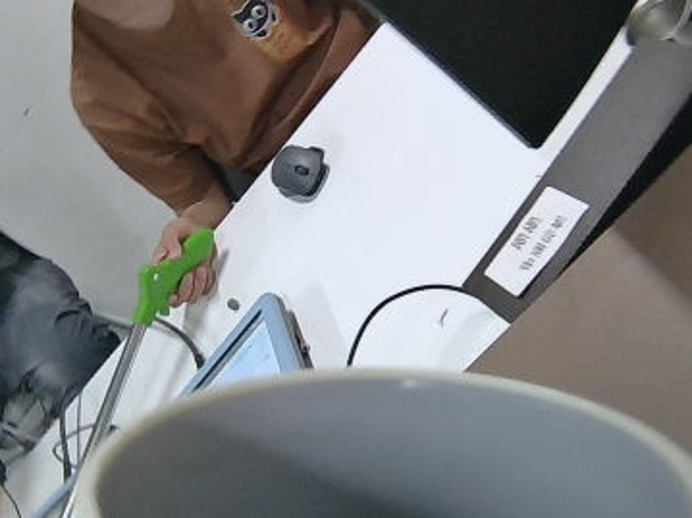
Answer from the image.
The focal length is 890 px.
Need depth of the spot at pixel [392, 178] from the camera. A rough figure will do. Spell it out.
Nine hundred seventy-eight millimetres.

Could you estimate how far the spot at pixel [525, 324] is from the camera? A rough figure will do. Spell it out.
Five hundred sixty-four millimetres.

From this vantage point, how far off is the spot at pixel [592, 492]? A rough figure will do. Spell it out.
One hundred forty-four millimetres.

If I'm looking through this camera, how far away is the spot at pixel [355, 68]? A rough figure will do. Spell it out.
One thousand two hundred three millimetres.

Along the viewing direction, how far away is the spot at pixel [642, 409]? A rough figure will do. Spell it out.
Four hundred sixty-eight millimetres.

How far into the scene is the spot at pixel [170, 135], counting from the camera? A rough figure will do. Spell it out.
One thousand three hundred sixty millimetres.

